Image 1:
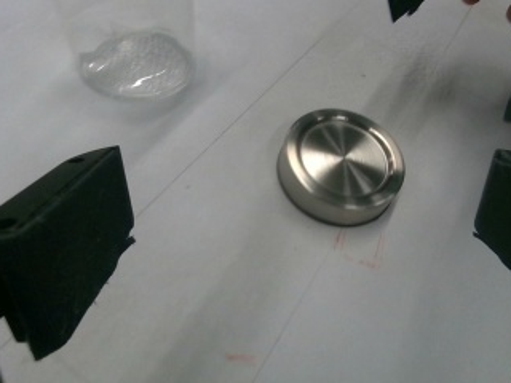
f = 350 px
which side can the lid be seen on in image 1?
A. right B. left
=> A.
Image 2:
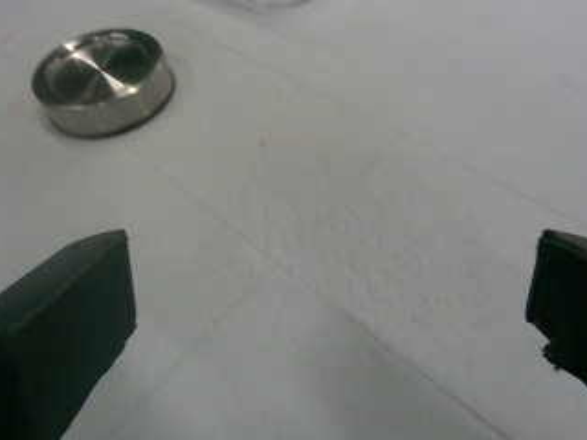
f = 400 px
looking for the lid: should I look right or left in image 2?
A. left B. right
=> A.
